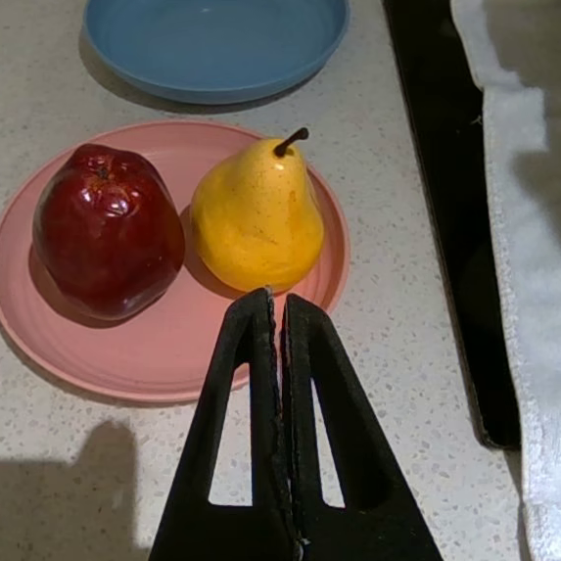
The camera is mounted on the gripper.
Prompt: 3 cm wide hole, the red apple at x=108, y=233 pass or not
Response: Nope.

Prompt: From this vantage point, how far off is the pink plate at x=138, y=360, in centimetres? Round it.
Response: Approx. 34 cm.

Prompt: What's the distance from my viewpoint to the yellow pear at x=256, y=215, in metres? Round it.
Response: Approx. 0.31 m.

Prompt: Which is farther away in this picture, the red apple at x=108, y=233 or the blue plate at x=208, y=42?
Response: The blue plate.

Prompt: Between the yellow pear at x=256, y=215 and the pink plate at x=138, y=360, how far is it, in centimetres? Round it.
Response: Approx. 10 cm.

